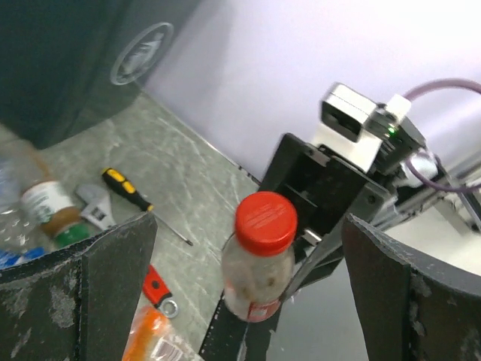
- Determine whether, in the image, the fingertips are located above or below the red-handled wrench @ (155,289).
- The fingertips appear above the red-handled wrench @ (155,289) in the image.
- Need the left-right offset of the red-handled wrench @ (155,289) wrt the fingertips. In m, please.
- Probably 0.153 meters left.
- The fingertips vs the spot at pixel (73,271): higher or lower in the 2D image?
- The fingertips are higher in the 2D image.
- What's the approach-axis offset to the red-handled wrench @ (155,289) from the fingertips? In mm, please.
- Around 101 millimeters forward.
